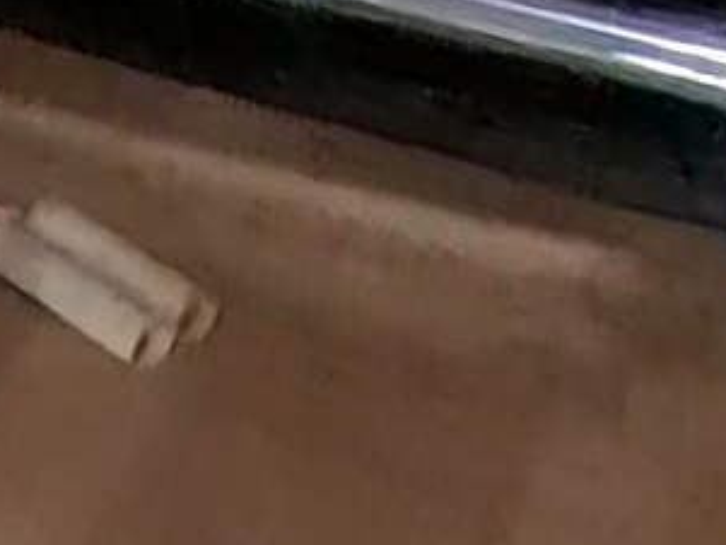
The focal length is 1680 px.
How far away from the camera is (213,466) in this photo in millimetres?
1408

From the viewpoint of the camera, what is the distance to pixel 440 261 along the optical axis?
1.41 m

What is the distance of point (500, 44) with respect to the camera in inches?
68.95

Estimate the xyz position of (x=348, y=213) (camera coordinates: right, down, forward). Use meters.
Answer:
(-0.013, -0.053, 1.497)

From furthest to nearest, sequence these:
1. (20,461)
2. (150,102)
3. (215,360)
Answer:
1. (150,102)
2. (215,360)
3. (20,461)

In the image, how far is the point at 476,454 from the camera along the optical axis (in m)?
1.35

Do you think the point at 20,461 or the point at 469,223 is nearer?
the point at 20,461

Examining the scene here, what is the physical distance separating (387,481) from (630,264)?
0.29m

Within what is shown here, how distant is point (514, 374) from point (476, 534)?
0.13 meters

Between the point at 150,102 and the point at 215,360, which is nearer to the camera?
the point at 215,360

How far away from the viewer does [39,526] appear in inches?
43.93

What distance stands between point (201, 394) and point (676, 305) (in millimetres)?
409

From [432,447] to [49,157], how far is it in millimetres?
486

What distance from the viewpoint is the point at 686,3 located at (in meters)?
1.71

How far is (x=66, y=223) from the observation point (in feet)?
4.48

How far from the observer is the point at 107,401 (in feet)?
4.83

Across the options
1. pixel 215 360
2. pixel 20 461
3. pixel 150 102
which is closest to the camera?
pixel 20 461

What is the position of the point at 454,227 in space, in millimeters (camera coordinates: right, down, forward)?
(78, -38, 1426)

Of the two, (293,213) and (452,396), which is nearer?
(452,396)

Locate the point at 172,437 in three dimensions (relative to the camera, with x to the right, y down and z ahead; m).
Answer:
(-0.157, 0.136, 1.432)

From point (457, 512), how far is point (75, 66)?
2.039 ft

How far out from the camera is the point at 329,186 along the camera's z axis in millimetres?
1514

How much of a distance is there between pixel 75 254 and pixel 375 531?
0.32 meters
